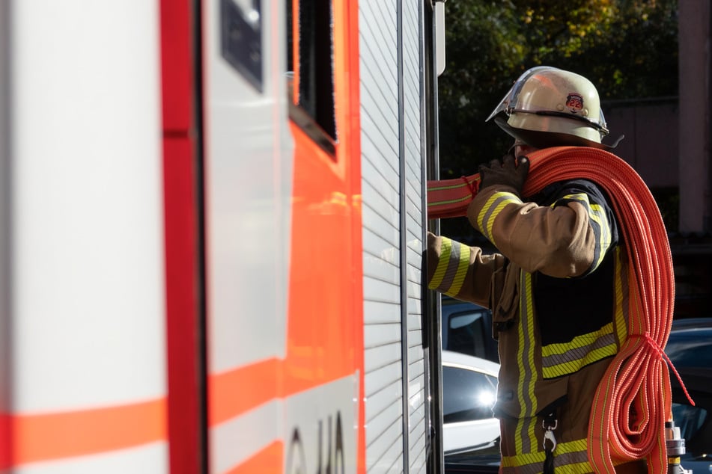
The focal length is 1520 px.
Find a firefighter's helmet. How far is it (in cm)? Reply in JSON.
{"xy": [552, 111], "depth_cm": 376.2}
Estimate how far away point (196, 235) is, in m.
1.976
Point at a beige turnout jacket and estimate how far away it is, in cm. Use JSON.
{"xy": [543, 310], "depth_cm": 361.1}
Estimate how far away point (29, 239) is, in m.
1.888
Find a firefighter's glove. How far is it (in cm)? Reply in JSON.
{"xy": [504, 173], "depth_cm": 364.2}
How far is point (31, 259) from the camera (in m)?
1.887
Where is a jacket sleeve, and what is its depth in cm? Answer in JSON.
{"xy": [545, 229], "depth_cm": 338.3}
